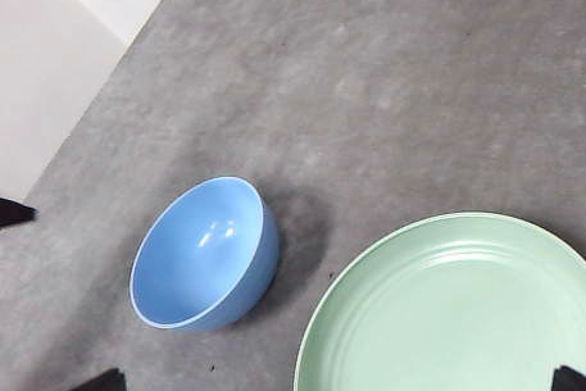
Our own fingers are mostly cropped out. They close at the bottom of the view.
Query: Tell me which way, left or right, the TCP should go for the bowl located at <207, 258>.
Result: left
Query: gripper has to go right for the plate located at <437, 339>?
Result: yep
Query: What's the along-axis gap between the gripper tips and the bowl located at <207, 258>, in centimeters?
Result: 36.9cm
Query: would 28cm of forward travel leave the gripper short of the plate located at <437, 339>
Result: nope
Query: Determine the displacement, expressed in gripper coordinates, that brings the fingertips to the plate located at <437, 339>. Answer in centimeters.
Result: right 6.3cm; down 11.6cm; forward 21.8cm
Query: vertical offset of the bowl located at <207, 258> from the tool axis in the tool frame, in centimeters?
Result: down 12.2cm
